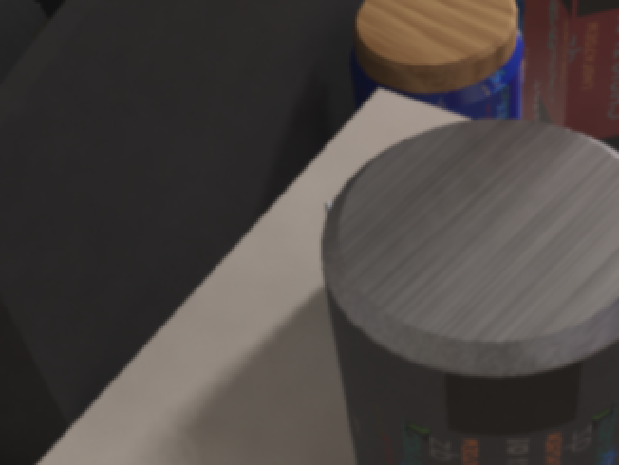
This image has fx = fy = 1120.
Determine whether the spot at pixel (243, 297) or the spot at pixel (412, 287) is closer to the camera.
The spot at pixel (412, 287)
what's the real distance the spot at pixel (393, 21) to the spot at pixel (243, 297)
0.161 m
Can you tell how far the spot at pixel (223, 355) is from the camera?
0.359 m
